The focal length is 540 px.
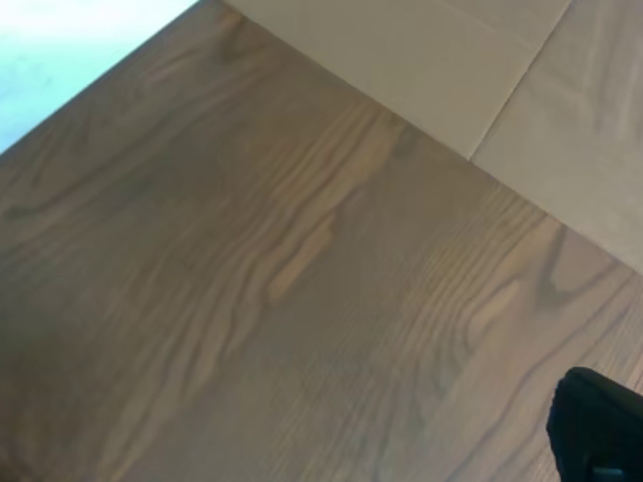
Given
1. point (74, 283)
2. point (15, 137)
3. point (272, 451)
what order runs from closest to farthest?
point (272, 451), point (74, 283), point (15, 137)

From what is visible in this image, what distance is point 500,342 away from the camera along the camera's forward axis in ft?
1.82

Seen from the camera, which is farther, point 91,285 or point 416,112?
point 416,112

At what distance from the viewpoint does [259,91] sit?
2.134 ft

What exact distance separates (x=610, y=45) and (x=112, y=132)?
0.50 m

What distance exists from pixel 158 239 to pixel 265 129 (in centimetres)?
18.5

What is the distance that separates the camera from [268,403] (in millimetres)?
504

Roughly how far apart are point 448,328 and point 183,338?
264 millimetres

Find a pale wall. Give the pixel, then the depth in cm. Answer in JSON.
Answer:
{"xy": [482, 28], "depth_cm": 48.5}

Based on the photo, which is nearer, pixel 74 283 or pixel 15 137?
pixel 74 283

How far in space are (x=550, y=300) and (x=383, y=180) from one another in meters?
0.21

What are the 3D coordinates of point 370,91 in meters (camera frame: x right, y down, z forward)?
(0.058, -0.181, 0.649)

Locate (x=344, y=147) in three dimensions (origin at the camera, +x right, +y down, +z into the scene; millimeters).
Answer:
(25, -110, 630)

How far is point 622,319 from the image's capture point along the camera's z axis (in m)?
0.58

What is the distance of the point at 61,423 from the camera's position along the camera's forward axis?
0.47m

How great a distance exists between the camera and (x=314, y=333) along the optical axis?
0.54 m

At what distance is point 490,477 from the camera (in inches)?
19.78

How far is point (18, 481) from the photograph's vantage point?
0.45 metres
